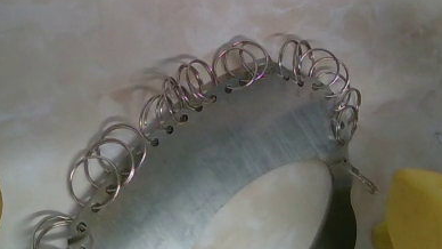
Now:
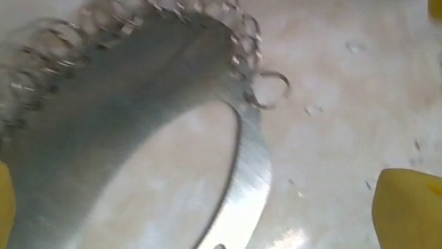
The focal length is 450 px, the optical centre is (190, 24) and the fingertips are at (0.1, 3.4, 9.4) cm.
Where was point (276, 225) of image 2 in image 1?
out of view
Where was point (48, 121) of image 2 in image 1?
[176, 145]
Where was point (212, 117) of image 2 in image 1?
[310, 173]
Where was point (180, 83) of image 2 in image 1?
[286, 136]
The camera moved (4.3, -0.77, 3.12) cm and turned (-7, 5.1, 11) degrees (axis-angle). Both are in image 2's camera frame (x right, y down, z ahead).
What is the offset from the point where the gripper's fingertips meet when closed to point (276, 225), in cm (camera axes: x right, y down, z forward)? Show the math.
Same point in image 1: out of view, so can't triangulate
Depth ≈ 22.3 cm
Right of the camera = (x - centre x) × depth / focal length = (276 - 190) × 22.3 / 450 = 4.3 cm
Down from the camera = (y - centre y) × depth / focal length = (225 - 24) × 22.3 / 450 = 10.0 cm
Offset = (right, down, depth) - fingertips = (4.3, 10.0, 22.3) - (0.1, 3.4, 9.4) = (4.2, 6.6, 12.9) cm
Would the fingertips close on that exact spot? no
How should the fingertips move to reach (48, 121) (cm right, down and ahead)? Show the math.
Same point in image 1: (176, 145)
Lens distortion: small
Corrected for the turn = (176, 145) rotated by (7, -5.1, -11) degrees = (154, 93)
Disparity in x = 154 - 48 = 106 px
Pixels from centre = 154 - 190 = -36 px
Depth = (focal length × move right - pixels from centre × move ahead) / disparity = (450 × 4.3 - (-36) × 3.12) / 106 = (1935 - (-112.32)) / 106 = 2047.32 / 106 = 19.3 cm
Right of the camera = (x - centre x) × depth / focal length = (48 - 190) × 19.3 / 450 = -6.1 cm
Down from the camera = (y - centre y) × depth / focal length = (121 - 24) × 19.3 / 450 = 4.2 cm
Offset = (right, down, depth) - fingertips = (-6.1, 4.2, 19.3) - (0.1, 3.4, 9.4) = (-6.2, 0.8, 9.9) cm
Would the fingertips close on that exact spot? no
